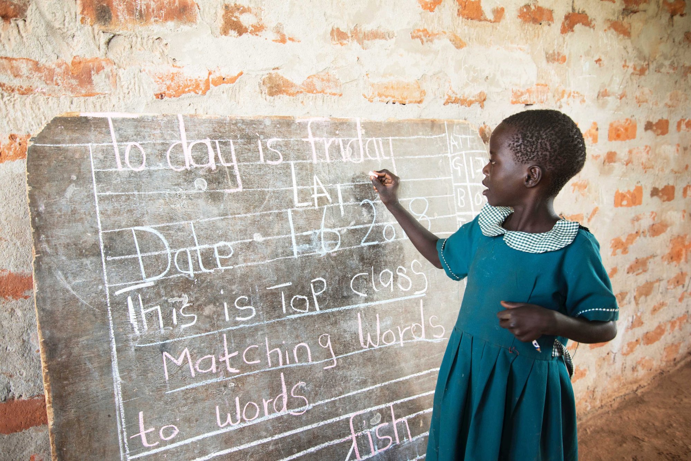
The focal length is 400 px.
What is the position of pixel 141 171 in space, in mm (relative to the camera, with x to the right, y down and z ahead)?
(-578, -168, 1125)

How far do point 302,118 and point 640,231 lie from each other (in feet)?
6.60

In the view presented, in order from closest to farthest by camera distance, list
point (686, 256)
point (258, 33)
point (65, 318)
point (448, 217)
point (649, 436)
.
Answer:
point (65, 318) < point (258, 33) < point (448, 217) < point (649, 436) < point (686, 256)

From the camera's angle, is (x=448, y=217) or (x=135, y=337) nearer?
(x=135, y=337)

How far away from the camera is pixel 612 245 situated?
210 cm

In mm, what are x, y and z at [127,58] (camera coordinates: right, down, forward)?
(-612, -482, 1112)

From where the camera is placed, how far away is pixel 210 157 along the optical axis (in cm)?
120

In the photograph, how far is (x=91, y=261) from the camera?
108 cm

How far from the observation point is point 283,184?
130 centimetres

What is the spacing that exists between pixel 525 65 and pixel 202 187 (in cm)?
145

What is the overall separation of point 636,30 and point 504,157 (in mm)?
1576

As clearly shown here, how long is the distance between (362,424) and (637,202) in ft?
6.20

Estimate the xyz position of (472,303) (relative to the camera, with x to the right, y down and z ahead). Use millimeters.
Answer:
(376, 218, 1178)

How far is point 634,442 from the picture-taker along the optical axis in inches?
79.7

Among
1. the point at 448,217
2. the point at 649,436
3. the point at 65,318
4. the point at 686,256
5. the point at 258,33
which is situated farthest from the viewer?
the point at 686,256

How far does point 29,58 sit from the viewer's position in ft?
3.34

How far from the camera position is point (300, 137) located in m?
1.32

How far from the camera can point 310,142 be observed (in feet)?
4.36

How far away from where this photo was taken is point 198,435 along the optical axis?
1.21 metres

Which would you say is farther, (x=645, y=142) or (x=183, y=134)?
(x=645, y=142)

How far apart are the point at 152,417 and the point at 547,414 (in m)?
1.13

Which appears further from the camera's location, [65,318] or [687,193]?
[687,193]

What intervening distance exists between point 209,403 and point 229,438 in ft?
0.45
